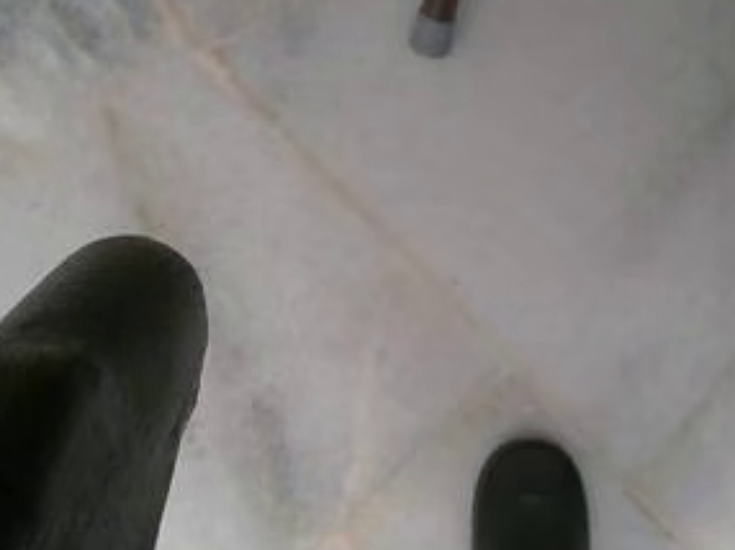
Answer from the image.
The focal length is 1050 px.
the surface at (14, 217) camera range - 66.6 centimeters
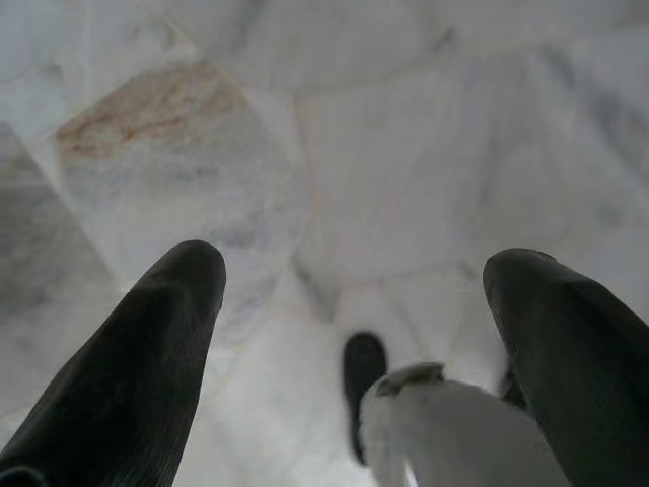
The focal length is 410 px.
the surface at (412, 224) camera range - 64.3 centimeters
